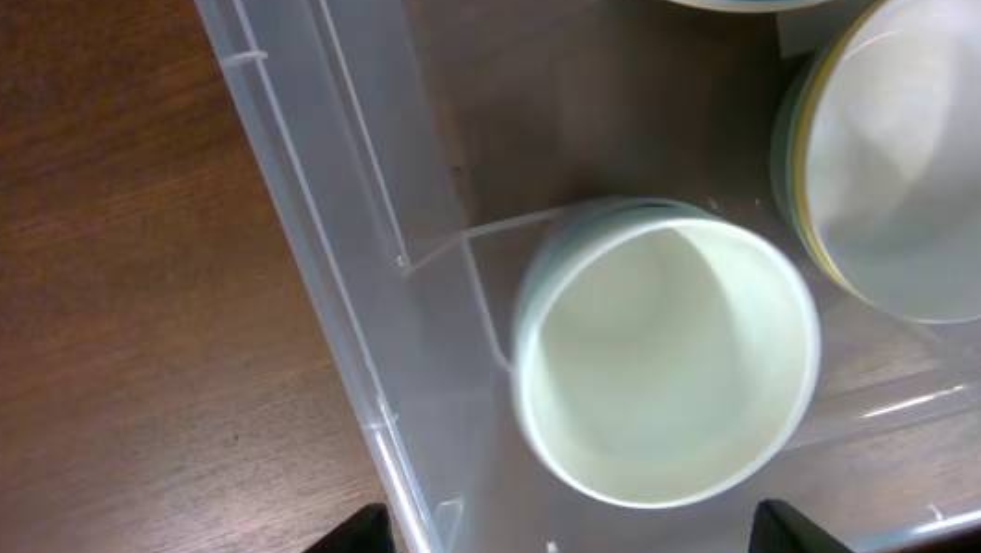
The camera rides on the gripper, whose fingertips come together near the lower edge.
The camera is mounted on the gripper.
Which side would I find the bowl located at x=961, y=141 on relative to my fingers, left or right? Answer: From what I can see, right.
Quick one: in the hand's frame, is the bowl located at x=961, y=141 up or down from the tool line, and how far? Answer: Move 3.0 centimeters up.
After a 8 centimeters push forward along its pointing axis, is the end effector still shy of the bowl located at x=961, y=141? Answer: yes
